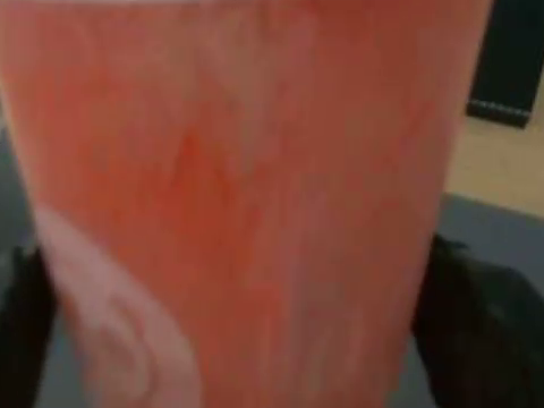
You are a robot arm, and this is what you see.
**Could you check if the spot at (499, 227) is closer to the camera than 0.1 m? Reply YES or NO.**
NO.

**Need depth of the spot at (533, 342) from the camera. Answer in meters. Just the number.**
0.097

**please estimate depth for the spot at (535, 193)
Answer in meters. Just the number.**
0.293

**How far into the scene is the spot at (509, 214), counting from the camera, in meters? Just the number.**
0.276

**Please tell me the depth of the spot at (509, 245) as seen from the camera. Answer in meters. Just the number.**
0.261

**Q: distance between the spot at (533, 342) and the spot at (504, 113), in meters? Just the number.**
0.258

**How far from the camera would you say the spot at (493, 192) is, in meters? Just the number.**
0.292

